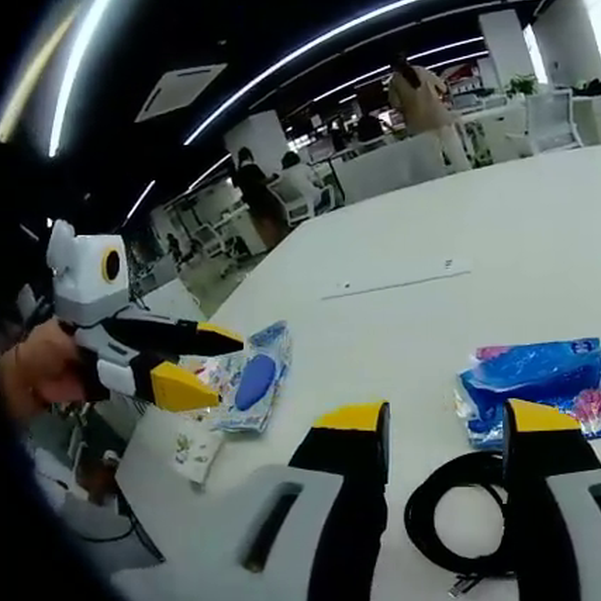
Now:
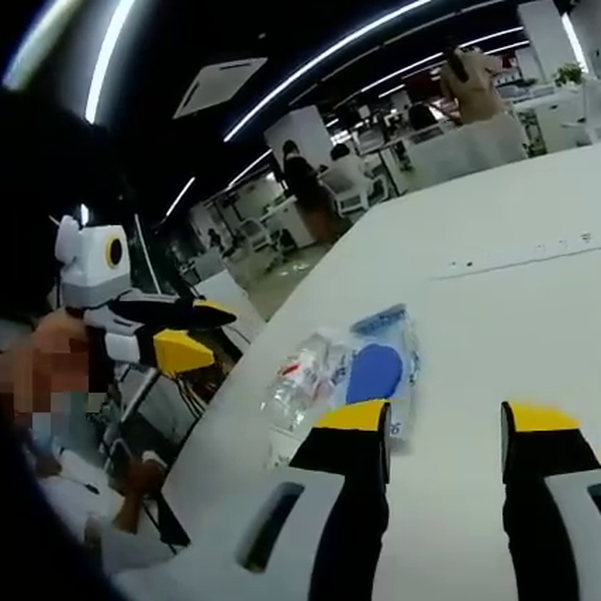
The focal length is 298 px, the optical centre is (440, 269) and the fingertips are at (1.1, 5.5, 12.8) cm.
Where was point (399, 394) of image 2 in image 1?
[266, 397]
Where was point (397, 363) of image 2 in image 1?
[271, 371]
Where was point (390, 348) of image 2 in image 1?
[270, 358]
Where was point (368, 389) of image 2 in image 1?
[249, 391]
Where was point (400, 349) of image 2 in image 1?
[276, 360]
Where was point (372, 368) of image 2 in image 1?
[255, 373]
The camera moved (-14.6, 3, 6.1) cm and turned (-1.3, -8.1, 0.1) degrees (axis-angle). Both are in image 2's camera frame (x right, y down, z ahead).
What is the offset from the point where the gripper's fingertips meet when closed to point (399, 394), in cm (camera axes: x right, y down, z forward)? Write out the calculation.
In image 1: (266, 397)
Lens distortion: too large to triangulate
Depth by eye ≈ 31.1 cm
Right of the camera ≈ -4.6 cm
Down from the camera ≈ 14.1 cm
From the fingertips = (right, down, depth) − fingertips = (-4.6, 14.1, 31.1) − (1.1, 5.5, 12.8) = (-5.7, 8.6, 18.3) cm
Is that point where the fingertips would close? no
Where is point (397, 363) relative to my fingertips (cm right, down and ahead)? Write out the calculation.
In image 1: (271, 371)
Lens distortion: too large to triangulate
Depth by eye ≈ 35.2 cm
Right of the camera ≈ -5.2 cm
Down from the camera ≈ 11.7 cm
From the fingertips = (right, down, depth) − fingertips = (-5.2, 11.7, 35.2) − (1.1, 5.5, 12.8) = (-6.3, 6.2, 22.4) cm
Is that point where the fingertips would close? no
